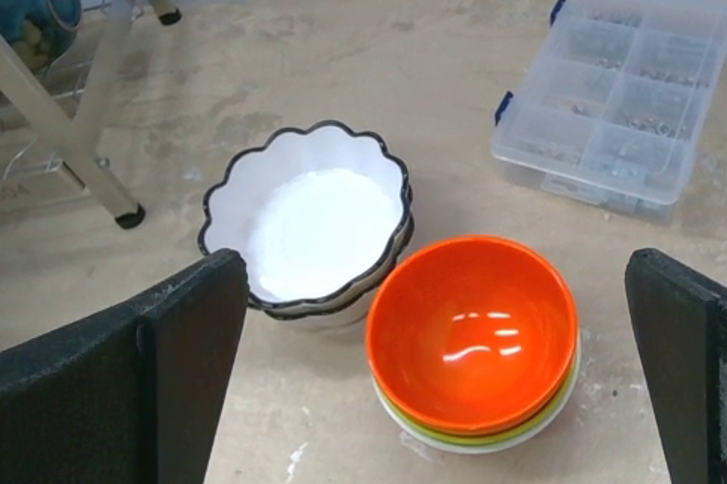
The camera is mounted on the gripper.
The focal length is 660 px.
Taken left-right from the claw, the orange bowl at <472, 314> is located 0.018 meters to the right.
The horizontal offset in the image from the tool tip to the white scalloped bowl at <310, 205> is 0.094 meters to the left.
